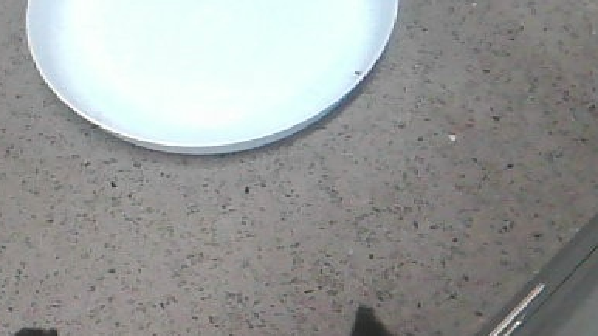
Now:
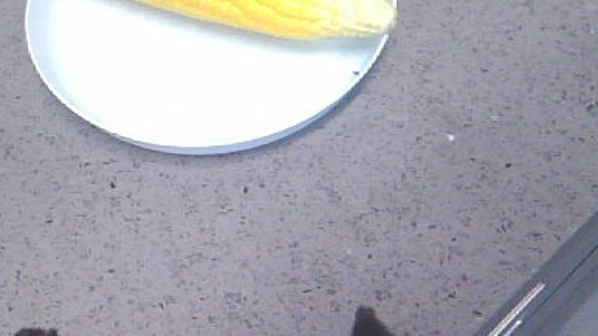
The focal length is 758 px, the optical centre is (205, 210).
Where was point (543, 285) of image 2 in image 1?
[543, 286]
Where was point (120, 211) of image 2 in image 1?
[121, 211]
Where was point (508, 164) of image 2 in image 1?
[510, 165]
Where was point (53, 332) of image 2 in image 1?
[53, 332]
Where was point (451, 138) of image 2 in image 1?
[453, 138]
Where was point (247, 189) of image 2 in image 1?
[248, 189]
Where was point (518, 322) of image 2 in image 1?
[517, 323]
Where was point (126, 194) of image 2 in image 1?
[127, 193]
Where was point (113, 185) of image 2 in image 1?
[114, 184]
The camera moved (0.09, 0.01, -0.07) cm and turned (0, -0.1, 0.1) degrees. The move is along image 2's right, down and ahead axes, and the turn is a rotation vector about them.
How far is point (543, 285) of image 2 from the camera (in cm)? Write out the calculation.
Same point in image 1: (543, 286)
Lens distortion: small
Corrected for the turn = (543, 286) rotated by (0, 0.1, -0.1) degrees = (545, 285)
Disparity in x = 545 - 543 = 2 px, too small to triangulate
Depth ≈ 30.3 cm
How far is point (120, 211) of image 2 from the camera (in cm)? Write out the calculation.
Same point in image 1: (121, 211)
Lens distortion: small
Corrected for the turn = (121, 211) rotated by (0, 0.1, -0.1) degrees = (122, 211)
Disparity in x = 122 - 120 = 2 px, too small to triangulate
Depth ≈ 34.1 cm
